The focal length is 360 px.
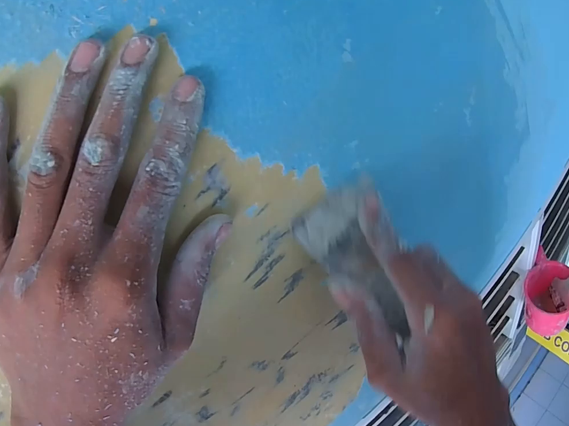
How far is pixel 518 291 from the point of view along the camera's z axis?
0.690m

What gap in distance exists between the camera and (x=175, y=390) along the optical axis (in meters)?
0.203

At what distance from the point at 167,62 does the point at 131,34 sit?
2.2cm

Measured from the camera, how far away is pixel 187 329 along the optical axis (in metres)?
0.155

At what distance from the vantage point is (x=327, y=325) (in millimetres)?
271

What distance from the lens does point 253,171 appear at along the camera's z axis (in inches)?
7.52

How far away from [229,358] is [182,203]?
116 millimetres

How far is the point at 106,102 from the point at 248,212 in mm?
99

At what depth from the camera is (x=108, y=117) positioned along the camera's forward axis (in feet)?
0.398

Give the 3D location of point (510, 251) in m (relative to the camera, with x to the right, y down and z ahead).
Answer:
(0.366, 0.046, 0.488)

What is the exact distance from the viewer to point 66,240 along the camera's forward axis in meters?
0.112

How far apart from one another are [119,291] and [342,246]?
14.3 centimetres

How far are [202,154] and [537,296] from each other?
841 mm

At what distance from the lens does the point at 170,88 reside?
0.149 m

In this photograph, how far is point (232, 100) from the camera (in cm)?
17.1

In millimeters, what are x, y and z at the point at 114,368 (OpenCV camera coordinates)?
(-69, 61, 121)

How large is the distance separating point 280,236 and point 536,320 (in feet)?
2.316

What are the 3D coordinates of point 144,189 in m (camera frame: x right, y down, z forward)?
(-0.055, -0.010, 0.132)
